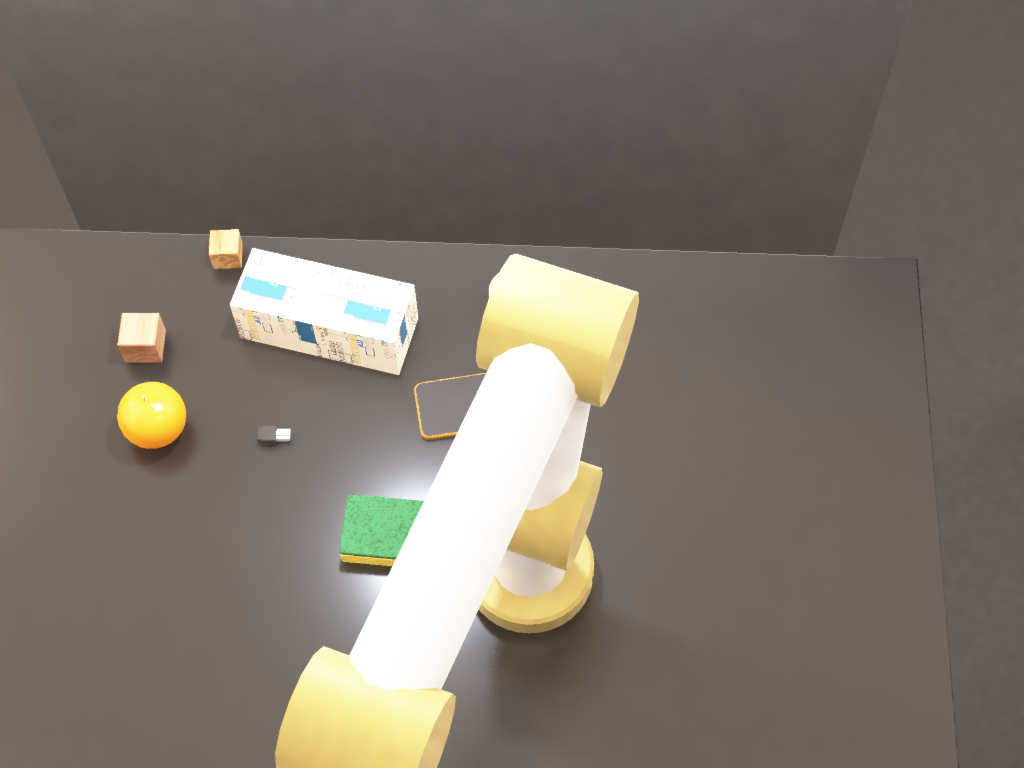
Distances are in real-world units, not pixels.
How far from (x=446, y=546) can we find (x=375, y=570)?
0.444 meters

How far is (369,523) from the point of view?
1717 millimetres

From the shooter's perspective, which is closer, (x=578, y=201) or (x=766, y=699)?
(x=766, y=699)

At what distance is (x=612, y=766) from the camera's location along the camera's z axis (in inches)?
63.87

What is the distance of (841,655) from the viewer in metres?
1.674

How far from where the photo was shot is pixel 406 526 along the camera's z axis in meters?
1.715

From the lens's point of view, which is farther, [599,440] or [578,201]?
[578,201]

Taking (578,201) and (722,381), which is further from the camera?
(578,201)

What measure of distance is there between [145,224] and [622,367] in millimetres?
1035

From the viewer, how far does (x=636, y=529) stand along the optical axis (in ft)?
5.710

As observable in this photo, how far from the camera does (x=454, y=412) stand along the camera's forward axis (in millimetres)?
1798

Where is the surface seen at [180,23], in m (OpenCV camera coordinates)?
(-0.433, -0.470, 2.126)

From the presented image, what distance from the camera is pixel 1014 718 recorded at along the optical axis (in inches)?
102.03

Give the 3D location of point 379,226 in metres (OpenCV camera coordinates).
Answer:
(-0.206, -0.245, 2.533)

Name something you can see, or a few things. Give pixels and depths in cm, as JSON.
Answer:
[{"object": "box", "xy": [325, 311], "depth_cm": 178.2}, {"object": "cube", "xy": [141, 337], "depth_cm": 180.7}]

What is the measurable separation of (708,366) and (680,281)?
0.115m

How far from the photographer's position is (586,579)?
1.677 metres

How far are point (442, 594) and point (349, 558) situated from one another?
17.60 inches
